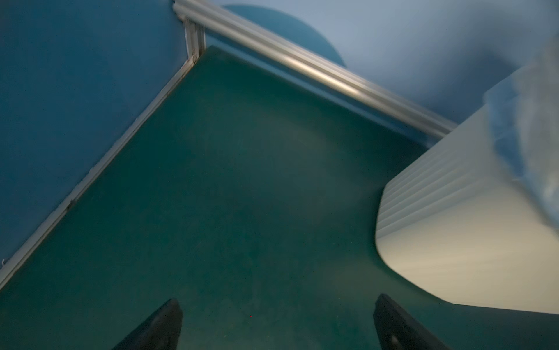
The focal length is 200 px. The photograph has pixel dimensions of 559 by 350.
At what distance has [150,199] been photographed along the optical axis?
300 millimetres

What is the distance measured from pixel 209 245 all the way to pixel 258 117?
26.7 centimetres

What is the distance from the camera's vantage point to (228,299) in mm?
274

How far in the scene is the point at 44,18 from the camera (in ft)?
0.70

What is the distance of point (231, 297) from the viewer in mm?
276

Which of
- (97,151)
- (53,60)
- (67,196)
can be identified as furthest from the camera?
(97,151)

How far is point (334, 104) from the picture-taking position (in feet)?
1.65

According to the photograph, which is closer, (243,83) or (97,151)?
(97,151)

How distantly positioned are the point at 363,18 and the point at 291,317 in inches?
19.45

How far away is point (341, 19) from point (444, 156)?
0.974 feet

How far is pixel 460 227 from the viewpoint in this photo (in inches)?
8.53

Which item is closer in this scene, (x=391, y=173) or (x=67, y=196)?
(x=67, y=196)

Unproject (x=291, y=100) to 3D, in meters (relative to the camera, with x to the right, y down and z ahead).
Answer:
(0.040, -0.204, 0.467)

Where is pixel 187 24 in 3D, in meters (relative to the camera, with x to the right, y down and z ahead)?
(-0.189, -0.340, 0.421)

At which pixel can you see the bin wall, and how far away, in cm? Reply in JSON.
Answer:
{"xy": [453, 227], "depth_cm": 22.3}

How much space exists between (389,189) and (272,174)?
0.758 ft

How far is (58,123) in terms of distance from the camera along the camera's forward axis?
9.89 inches

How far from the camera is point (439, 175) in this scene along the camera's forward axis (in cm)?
26.7
